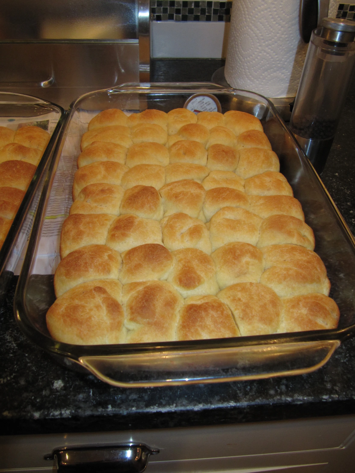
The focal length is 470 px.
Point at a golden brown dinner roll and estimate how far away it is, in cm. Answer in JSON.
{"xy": [88, 314], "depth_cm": 37.1}
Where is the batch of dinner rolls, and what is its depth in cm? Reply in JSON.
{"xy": [183, 236], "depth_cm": 44.1}
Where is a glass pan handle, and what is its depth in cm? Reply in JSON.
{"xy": [209, 364], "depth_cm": 35.3}
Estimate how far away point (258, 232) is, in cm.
45.9
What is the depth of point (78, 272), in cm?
40.8
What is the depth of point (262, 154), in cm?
54.0
